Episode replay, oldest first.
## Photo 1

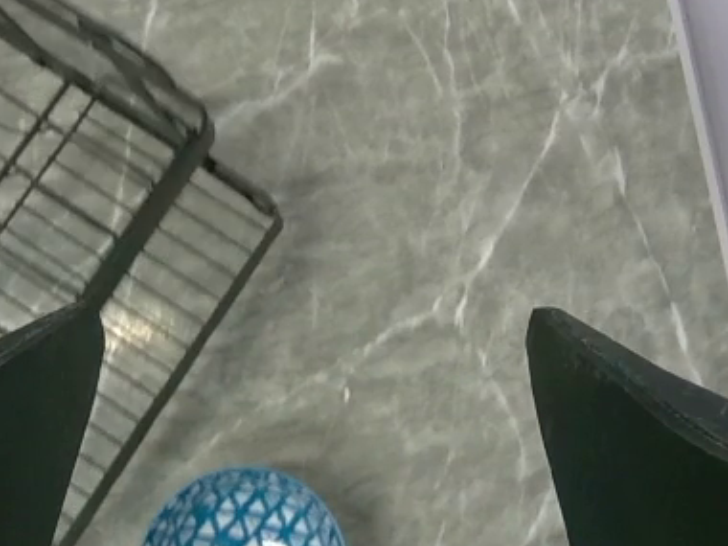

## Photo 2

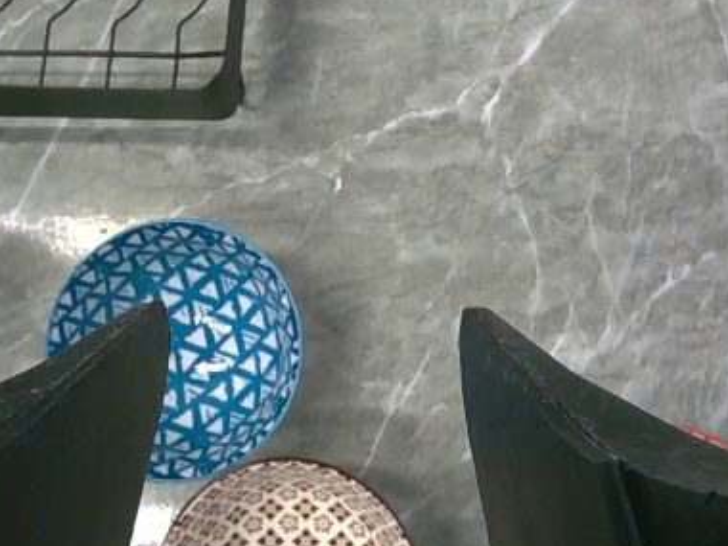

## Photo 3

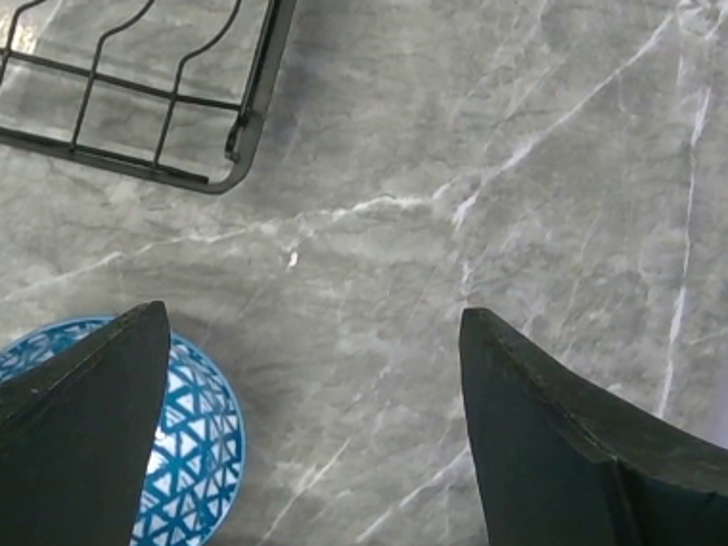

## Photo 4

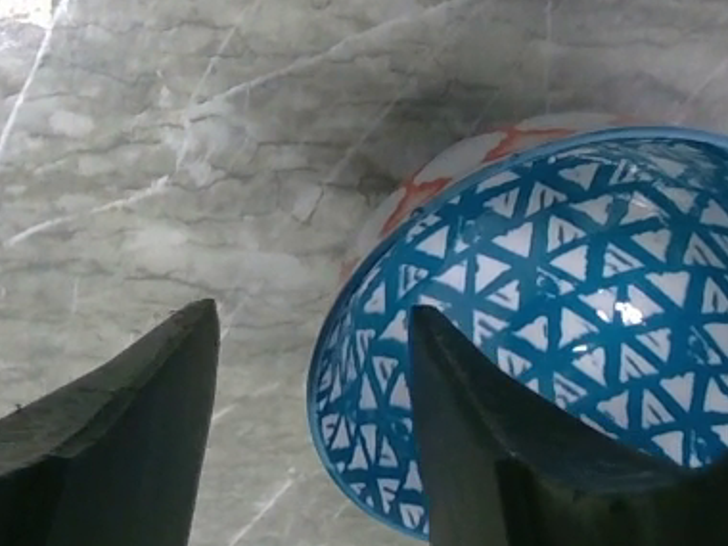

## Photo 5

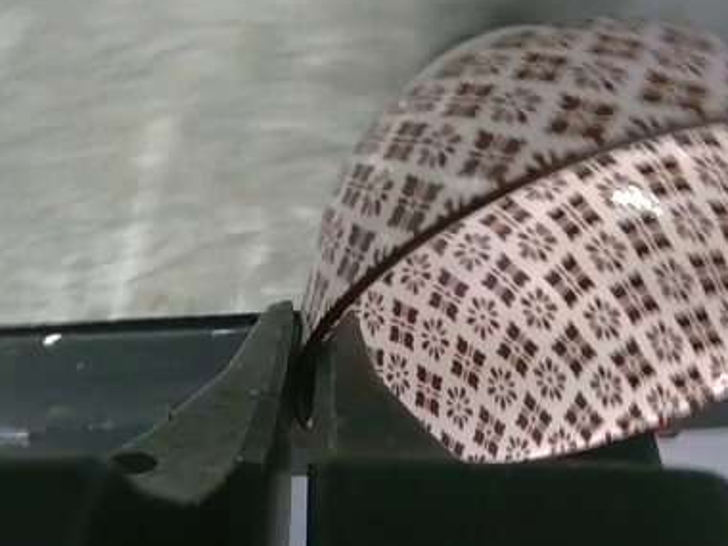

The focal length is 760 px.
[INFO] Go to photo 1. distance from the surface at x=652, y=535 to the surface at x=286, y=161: 43.6 cm
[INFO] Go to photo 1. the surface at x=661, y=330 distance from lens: 50.1 cm
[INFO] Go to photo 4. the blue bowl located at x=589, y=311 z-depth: 21.2 cm
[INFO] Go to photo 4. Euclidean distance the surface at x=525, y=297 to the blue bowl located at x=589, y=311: 1.8 cm
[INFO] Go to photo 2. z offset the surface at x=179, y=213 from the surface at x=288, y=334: 5.3 cm
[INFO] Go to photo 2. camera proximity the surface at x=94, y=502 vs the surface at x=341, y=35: the surface at x=94, y=502
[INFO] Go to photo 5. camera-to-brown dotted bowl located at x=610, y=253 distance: 18.5 cm
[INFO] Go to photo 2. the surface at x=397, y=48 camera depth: 40.9 cm
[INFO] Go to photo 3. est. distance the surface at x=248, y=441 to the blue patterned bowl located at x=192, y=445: 4.6 cm
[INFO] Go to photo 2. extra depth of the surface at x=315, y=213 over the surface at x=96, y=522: 29.4 cm
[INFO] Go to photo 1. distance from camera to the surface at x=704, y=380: 49.8 cm
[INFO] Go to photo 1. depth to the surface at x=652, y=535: 9.4 cm
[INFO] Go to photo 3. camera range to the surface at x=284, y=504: 39.5 cm
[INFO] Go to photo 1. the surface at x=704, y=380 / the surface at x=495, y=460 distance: 14.6 cm
